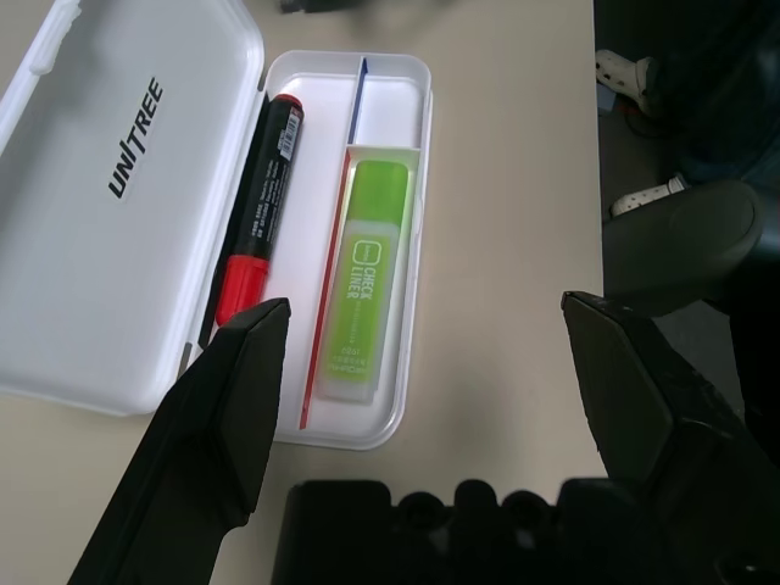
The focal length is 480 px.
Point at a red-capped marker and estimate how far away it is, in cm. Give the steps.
Position in the image: (241, 287)
Endpoints: (246, 208), (279, 217)
Span in pixels = √((279 − 246)² + (217 − 208)²) = 34 px
Physical span ≈ 1.5 cm
Distance from the camera = focal length × physical span ÷ span in pixels = 480 × 1.5 ÷ 34 = 21.2 cm
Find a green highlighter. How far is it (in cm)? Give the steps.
Position in the image: (356, 322)
Endpoints: (335, 276), (392, 285)
Span in pixels = √((392 − 335)² + (285 − 276)²) = 58 px
Physical span ≈ 2.4 cm
Distance from the camera = focal length × physical span ÷ span in pixels = 480 × 2.4 ÷ 58 = 19.9 cm
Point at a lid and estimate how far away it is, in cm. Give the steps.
Position in the image: (378, 200)
Endpoints: (352, 187), (405, 195)
Span in pixels = √((405 − 352)² + (195 − 187)²) = 54 px
Physical span ≈ 2.5 cm
Distance from the camera = focal length × physical span ÷ span in pixels = 480 × 2.5 ÷ 54 = 22.2 cm
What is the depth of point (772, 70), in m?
0.80
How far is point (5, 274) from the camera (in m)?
0.13
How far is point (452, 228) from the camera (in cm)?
22.9
